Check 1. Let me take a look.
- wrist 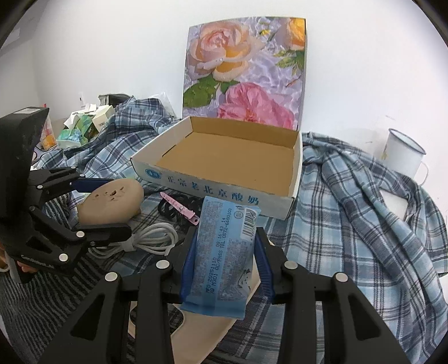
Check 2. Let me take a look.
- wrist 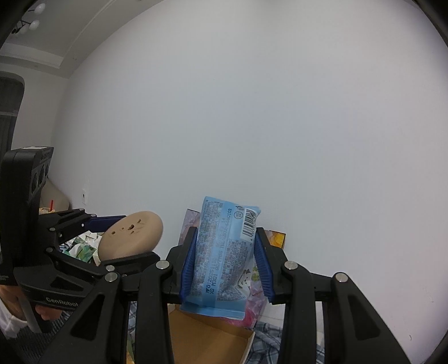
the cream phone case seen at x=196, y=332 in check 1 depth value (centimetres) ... 9.3
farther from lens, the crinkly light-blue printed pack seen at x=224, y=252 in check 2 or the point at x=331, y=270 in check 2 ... point at x=331, y=270 in check 2
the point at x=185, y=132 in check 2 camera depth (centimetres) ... 55.1
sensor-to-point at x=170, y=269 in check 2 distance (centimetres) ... 7.5
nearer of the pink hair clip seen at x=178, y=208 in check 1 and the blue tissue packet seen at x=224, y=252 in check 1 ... blue tissue packet
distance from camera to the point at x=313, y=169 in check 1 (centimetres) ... 26.0
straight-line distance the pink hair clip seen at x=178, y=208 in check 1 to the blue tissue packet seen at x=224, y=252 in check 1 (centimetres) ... 10.8
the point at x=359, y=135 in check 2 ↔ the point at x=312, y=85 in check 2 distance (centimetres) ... 18.8
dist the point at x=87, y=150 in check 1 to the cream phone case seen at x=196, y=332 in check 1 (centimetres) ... 42.4
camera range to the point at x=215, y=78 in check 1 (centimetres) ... 36.2
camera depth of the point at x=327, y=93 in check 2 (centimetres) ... 37.8
